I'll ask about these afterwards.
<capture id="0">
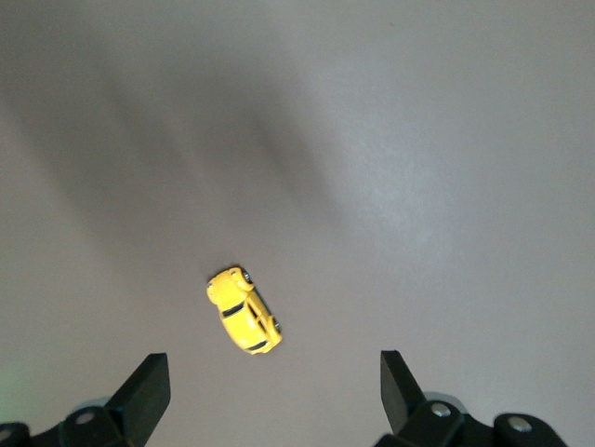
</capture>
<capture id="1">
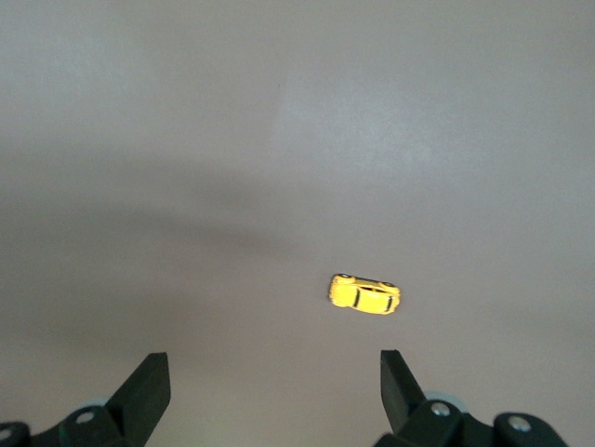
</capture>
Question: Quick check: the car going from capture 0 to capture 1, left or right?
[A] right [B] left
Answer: [A]

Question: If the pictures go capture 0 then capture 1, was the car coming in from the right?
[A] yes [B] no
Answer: [B]

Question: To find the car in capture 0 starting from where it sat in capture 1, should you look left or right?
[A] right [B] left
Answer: [B]

